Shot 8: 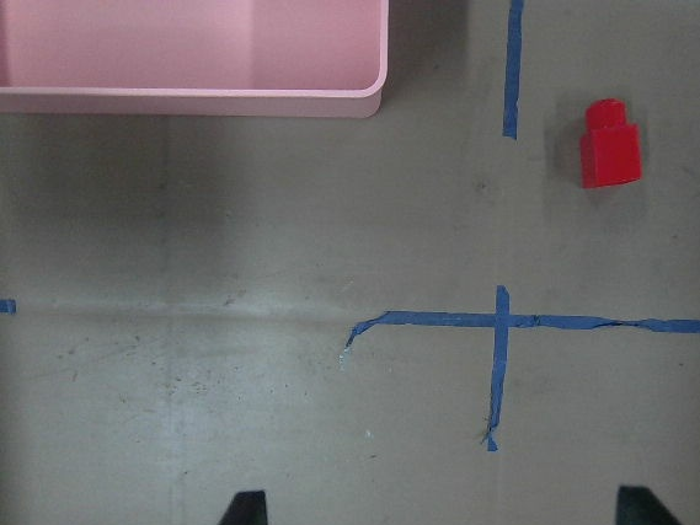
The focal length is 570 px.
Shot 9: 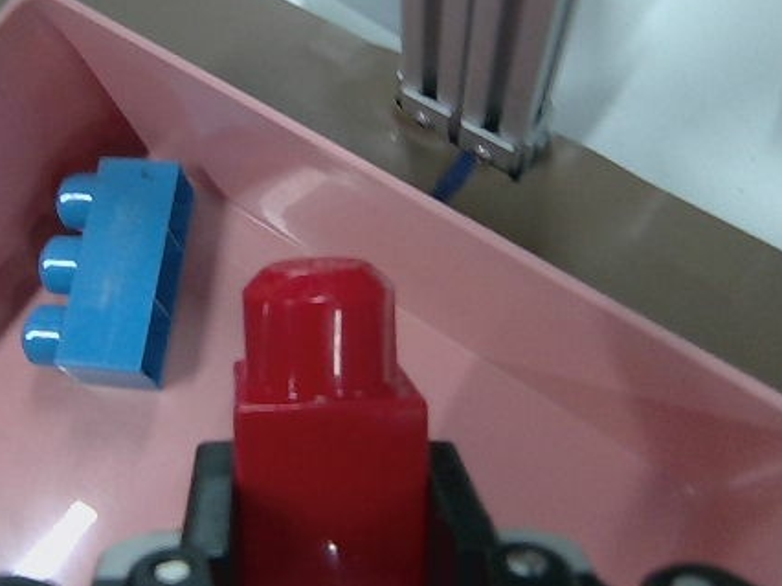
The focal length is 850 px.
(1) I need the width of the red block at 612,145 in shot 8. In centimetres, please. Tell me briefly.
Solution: The width of the red block at 612,145 in shot 8 is 4.1 centimeters.
